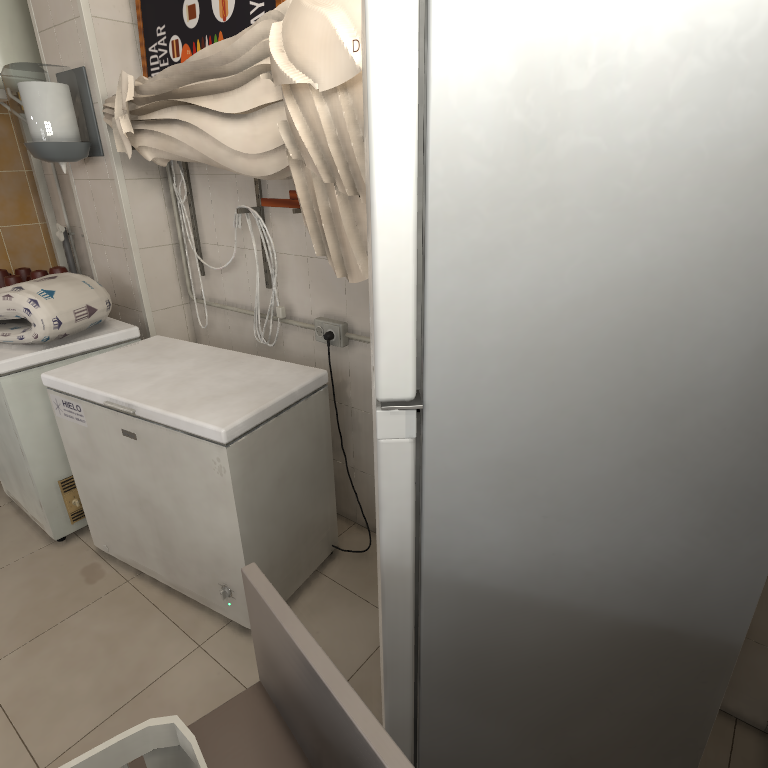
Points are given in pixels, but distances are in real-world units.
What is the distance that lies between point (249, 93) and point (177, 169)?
1.084 metres

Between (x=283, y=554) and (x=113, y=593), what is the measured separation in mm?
749

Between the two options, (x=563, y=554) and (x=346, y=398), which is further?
(x=346, y=398)

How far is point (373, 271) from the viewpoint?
1.990ft

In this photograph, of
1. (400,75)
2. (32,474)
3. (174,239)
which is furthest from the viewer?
(174,239)

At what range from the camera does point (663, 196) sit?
1.910 ft

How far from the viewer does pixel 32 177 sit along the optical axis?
321.2 centimetres

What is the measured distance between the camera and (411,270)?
23.79 inches

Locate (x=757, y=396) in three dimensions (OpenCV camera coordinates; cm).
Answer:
(50.2, 1.7, 69.0)

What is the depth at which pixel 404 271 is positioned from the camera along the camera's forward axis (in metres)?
0.604

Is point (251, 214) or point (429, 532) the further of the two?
point (251, 214)

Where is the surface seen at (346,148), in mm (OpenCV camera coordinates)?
(-90, -568, 1239)

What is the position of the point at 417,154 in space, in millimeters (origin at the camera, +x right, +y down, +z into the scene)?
(37, -251, 562)

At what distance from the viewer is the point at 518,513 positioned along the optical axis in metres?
0.751

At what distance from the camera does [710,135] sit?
559mm

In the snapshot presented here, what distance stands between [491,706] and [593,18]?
1025 mm

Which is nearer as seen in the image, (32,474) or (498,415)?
(498,415)

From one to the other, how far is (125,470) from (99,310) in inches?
31.85

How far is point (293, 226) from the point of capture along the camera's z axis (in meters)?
2.010

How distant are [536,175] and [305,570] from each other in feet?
5.873

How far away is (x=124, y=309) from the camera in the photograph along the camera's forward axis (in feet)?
8.576

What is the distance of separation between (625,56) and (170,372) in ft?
5.691

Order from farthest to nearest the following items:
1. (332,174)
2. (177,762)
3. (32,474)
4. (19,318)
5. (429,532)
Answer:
(19,318) > (32,474) > (332,174) > (429,532) > (177,762)
